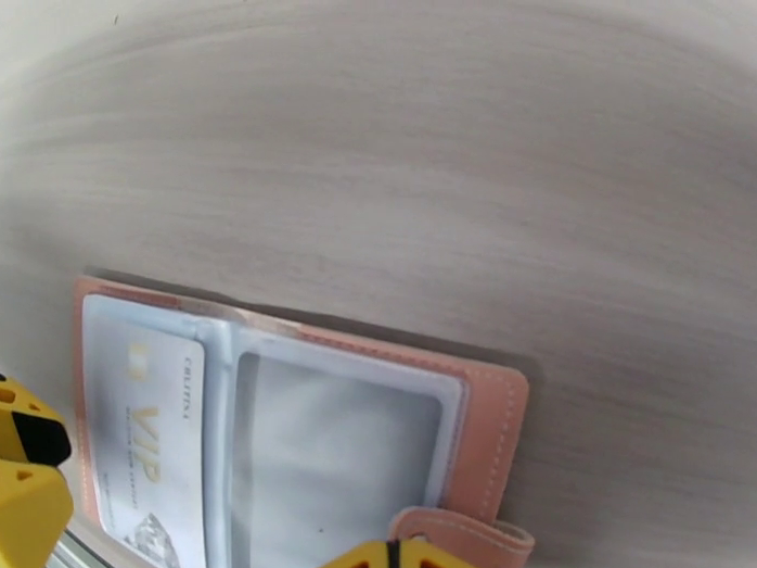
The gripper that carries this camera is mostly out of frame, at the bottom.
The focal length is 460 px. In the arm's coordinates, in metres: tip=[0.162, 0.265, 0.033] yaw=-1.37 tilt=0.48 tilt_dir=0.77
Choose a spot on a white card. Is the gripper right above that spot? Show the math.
White card: at (142, 375)
Spot straight below the gripper: (431, 525)
Gap right in the image ≈ -0.092 m
Gap up in the image ≈ 0.035 m
Image right, in the arm's axes = (cos(yaw), sin(yaw)) = (cos(-1.37), sin(-1.37)) = (0.199, -0.980)
Image up, in the arm's axes = (-sin(yaw), cos(yaw)) = (0.980, 0.199)
Move = gap right × image right + gap up × image up = -0.092 × (0.199, -0.980) + 0.035 × (0.980, 0.199) = (0.016, 0.097) m
Target = tip + move = (0.162, 0.265) + (0.016, 0.097) = (0.178, 0.362) m
Length of the move = √(0.016² + 0.097²) = 0.098 m
Lined up (within 0.02 m)? 0.098 ≥ 0.02, so no
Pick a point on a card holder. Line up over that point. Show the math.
Card holder: at (311, 437)
Spot straight below the gripper: (431, 525)
Gap right in the image ≈ -0.032 m
Gap up in the image ≈ 0.021 m
Image right, in the arm's axes = (cos(yaw), sin(yaw)) = (cos(-1.37), sin(-1.37)) = (0.199, -0.980)
Image up, in the arm's axes = (-sin(yaw), cos(yaw)) = (0.980, 0.199)
Move = gap right × image right + gap up × image up = -0.032 × (0.199, -0.980) + 0.021 × (0.980, 0.199) = (0.014, 0.036) m
Target = tip + move = (0.162, 0.265) + (0.014, 0.036) = (0.176, 0.301) m
Length of the move = √(0.014² + 0.036²) = 0.039 m
Already lined up (within 0.02 m)? 0.039 ≥ 0.02, so no
